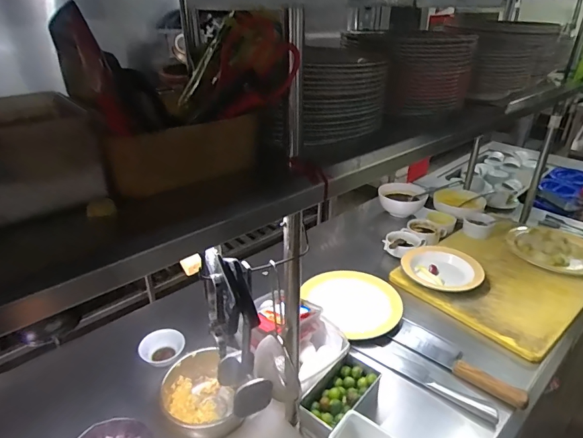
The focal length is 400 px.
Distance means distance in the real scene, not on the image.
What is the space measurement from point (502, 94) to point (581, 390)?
165.8 centimetres

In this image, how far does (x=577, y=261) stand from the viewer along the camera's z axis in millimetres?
1094

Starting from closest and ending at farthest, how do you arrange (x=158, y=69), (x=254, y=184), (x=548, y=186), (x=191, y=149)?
1. (x=191, y=149)
2. (x=254, y=184)
3. (x=548, y=186)
4. (x=158, y=69)

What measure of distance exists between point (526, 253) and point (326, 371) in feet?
2.474

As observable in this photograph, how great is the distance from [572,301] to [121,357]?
1077mm

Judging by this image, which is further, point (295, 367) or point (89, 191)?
point (295, 367)

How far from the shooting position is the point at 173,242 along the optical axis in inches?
14.20

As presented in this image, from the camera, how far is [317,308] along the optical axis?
32.21 inches

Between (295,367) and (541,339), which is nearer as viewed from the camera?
(295,367)

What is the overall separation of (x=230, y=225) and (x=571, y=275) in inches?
42.21

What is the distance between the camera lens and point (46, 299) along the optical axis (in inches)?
11.70

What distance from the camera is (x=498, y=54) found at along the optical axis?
78.7 centimetres

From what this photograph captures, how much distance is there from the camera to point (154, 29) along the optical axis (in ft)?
6.831

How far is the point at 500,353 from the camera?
0.844m

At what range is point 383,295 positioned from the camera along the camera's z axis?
92.8 cm

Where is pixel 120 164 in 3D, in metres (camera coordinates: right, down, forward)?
(-0.165, -0.052, 0.384)

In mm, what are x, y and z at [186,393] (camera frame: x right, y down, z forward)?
(-195, 323, 736)

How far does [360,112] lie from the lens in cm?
55.5

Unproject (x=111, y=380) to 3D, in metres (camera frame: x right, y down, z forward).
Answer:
(-0.342, 0.307, 0.756)

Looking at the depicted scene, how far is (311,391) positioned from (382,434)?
0.446ft

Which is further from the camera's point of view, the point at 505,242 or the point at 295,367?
the point at 505,242

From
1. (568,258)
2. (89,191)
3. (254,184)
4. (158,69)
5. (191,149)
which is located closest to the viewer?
(89,191)

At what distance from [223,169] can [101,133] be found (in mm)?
141
